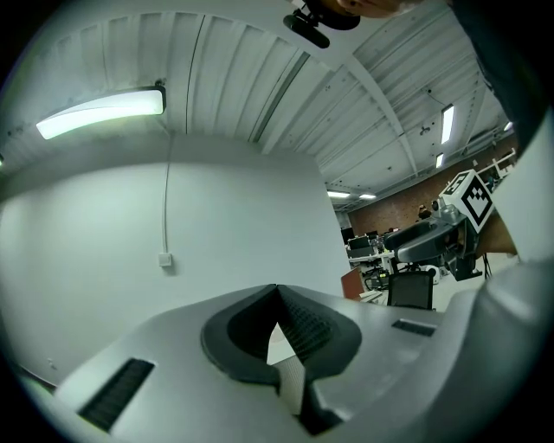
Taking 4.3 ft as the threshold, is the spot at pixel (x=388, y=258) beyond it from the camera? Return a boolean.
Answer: true
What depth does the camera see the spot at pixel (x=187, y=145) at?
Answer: 3.5 ft
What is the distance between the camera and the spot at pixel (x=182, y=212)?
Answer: 2.9 ft
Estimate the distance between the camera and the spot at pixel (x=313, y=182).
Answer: 6.0 ft
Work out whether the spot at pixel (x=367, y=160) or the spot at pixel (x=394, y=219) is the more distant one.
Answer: the spot at pixel (x=394, y=219)
